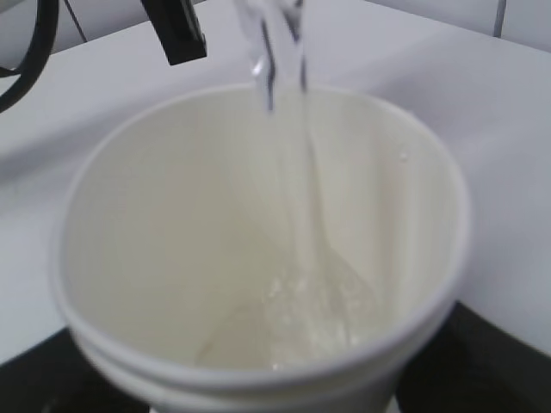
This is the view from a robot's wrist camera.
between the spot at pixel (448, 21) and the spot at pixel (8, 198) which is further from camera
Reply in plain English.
The spot at pixel (448, 21) is further away.
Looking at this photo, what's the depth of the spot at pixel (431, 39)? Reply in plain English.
I'd estimate 41.5 centimeters.
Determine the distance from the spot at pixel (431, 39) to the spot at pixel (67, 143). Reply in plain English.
Somewhere around 36.1 centimeters.
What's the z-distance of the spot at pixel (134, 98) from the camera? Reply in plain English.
I'd say 44.3 centimeters.
